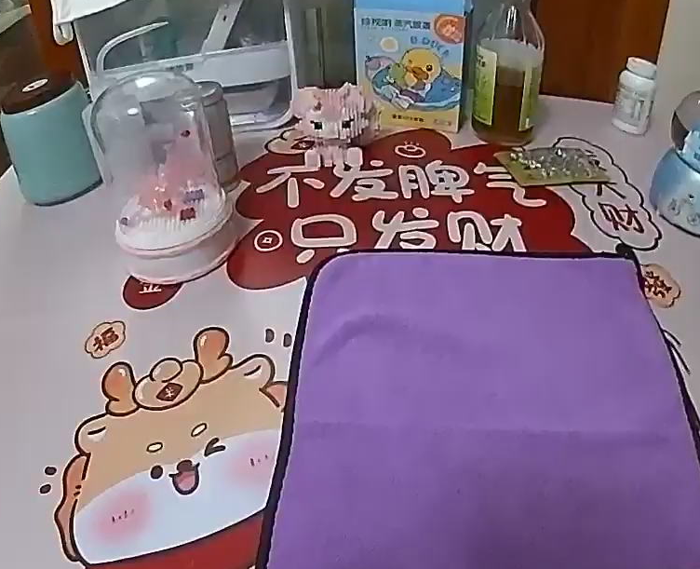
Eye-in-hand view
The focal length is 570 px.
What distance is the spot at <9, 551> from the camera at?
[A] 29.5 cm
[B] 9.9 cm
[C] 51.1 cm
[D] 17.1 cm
A
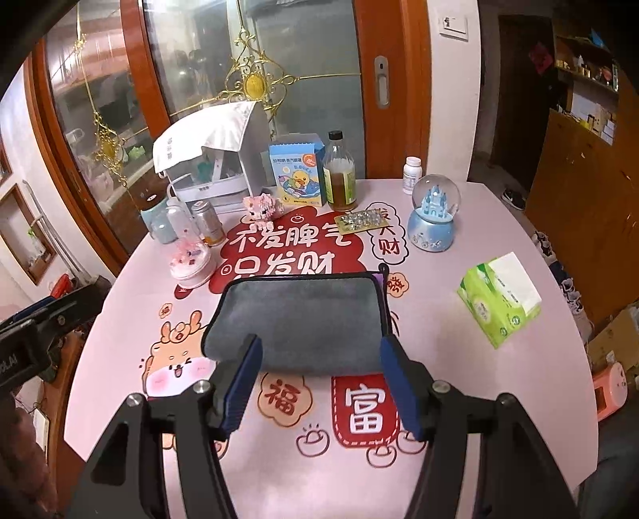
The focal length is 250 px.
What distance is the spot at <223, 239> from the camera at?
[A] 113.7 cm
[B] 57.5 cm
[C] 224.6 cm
B
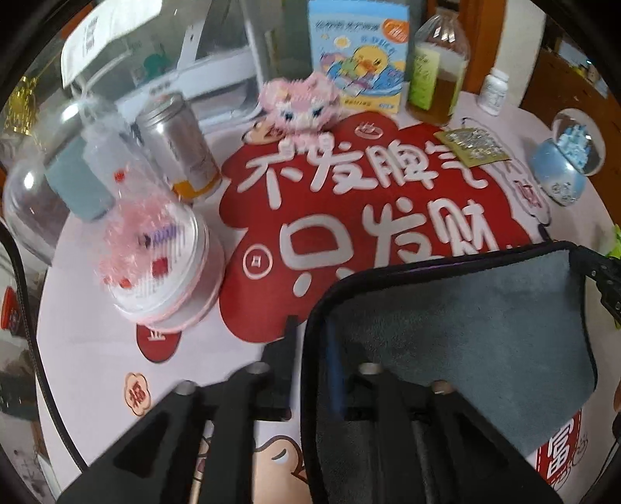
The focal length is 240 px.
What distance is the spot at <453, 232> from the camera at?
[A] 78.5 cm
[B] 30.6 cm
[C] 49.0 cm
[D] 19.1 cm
D
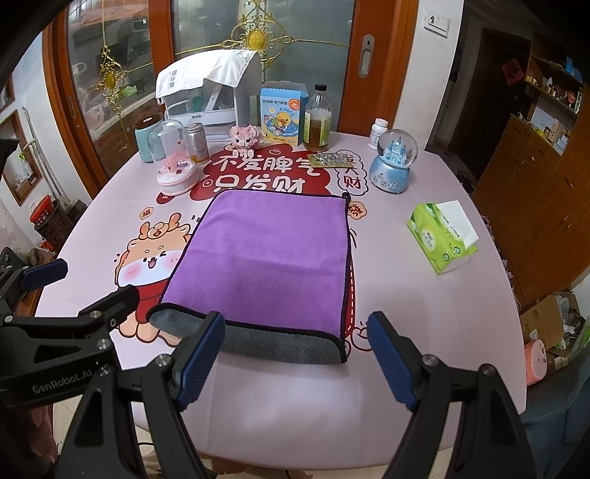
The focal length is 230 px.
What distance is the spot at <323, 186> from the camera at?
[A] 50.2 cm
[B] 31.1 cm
A
